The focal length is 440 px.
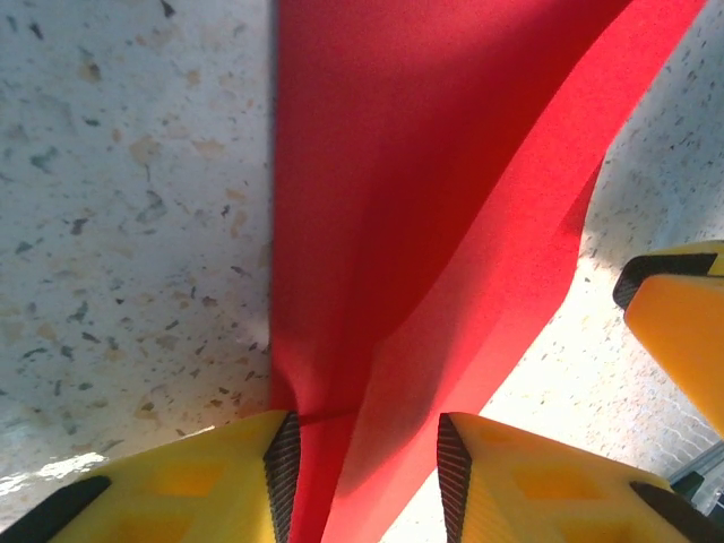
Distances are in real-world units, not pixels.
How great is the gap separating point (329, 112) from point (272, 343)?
0.151 feet

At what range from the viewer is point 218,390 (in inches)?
3.48

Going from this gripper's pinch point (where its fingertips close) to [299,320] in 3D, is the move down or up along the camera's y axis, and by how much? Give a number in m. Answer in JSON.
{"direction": "up", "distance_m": 0.024}

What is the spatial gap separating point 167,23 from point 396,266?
0.190 ft

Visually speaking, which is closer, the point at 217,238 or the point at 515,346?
the point at 217,238

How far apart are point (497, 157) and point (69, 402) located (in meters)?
0.094

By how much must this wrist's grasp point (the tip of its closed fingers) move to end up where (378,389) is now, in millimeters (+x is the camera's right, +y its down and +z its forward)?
(3, -5, 14)

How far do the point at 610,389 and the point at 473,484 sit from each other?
173 mm

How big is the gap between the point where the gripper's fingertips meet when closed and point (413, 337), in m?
0.025

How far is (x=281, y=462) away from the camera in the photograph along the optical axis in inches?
3.01

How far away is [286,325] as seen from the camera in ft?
0.288

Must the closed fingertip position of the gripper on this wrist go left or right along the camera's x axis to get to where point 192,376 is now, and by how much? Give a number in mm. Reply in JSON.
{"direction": "left", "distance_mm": 33}

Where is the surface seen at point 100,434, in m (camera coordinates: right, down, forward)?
(-0.047, 0.030, 0.079)

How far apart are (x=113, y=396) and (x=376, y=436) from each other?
2.51 inches

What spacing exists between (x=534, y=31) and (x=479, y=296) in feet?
0.200

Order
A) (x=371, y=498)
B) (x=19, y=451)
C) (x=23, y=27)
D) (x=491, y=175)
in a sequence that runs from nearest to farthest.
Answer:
(x=23, y=27) < (x=19, y=451) < (x=491, y=175) < (x=371, y=498)

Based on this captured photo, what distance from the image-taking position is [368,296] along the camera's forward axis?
0.304 feet

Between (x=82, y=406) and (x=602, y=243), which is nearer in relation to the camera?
(x=82, y=406)

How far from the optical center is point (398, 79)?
7.4cm

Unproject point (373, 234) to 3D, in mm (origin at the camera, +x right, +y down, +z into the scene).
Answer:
(2, -7, 86)

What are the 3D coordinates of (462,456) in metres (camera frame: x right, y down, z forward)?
(0.017, 0.031, 0.073)

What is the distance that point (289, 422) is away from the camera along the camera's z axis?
8.3 cm

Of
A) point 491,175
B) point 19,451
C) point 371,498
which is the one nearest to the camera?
point 19,451

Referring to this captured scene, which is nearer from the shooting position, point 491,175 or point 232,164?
point 232,164

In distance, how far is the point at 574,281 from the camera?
143 mm

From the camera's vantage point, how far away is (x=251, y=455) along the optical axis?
0.069 m

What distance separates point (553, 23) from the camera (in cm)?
8.8
